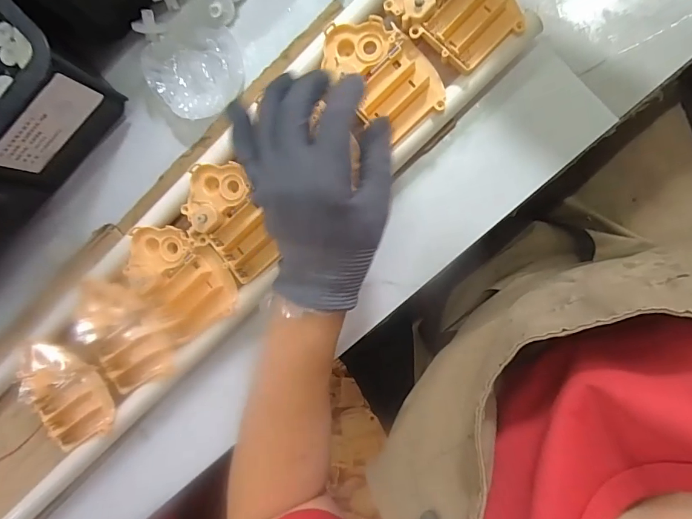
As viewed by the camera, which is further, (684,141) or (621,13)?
(684,141)

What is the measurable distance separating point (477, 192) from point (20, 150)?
14.67 inches

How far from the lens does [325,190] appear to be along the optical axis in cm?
23.3

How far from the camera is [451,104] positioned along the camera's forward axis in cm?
31.5

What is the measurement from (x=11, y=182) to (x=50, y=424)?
211mm

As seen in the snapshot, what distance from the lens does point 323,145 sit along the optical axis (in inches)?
9.16

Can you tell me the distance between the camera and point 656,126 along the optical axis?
0.431 m

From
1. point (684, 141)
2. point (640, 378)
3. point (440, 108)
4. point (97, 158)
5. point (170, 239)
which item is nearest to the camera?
point (640, 378)

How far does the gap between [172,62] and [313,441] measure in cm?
34.4

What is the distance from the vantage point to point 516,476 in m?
0.190

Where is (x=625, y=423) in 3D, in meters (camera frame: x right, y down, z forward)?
(0.113, 0.066, 0.167)

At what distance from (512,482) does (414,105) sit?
25.8 cm

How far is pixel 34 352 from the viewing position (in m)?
0.371

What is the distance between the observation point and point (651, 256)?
0.219 m

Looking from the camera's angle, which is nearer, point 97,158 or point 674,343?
point 674,343

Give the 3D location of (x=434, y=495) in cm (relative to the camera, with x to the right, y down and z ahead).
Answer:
(4.2, 11.1, 19.5)

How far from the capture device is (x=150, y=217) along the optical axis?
1.150 ft

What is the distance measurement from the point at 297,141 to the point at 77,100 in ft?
0.714

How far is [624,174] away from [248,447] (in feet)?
1.481

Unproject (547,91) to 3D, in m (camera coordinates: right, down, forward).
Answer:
(0.161, -0.134, 0.330)

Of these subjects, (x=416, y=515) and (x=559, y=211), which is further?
(x=559, y=211)

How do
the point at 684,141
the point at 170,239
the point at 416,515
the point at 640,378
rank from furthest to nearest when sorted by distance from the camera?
the point at 684,141, the point at 170,239, the point at 416,515, the point at 640,378

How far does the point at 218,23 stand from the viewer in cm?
36.0
